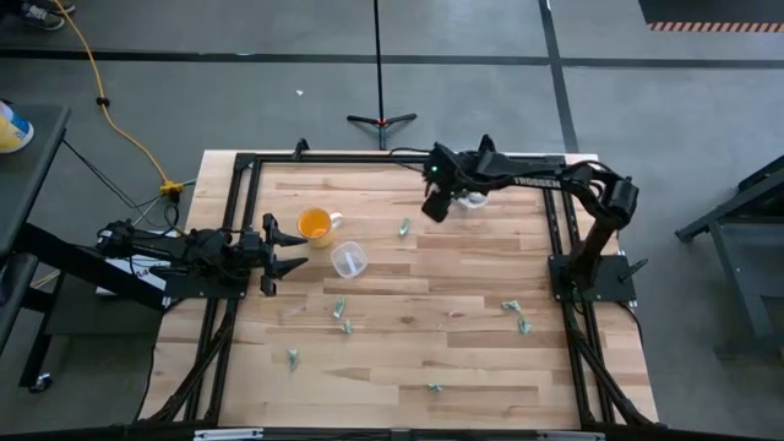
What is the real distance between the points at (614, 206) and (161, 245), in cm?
92.7
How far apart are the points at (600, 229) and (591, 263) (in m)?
0.145
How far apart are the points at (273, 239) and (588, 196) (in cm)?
65.1
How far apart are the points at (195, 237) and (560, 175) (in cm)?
71.9
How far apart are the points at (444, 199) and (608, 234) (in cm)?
36.4
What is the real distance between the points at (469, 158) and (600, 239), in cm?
31.7
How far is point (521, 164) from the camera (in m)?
0.772
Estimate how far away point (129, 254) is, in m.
0.940
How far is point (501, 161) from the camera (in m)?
0.792
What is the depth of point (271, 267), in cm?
83.8
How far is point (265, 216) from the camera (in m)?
0.880
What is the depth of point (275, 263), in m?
0.835
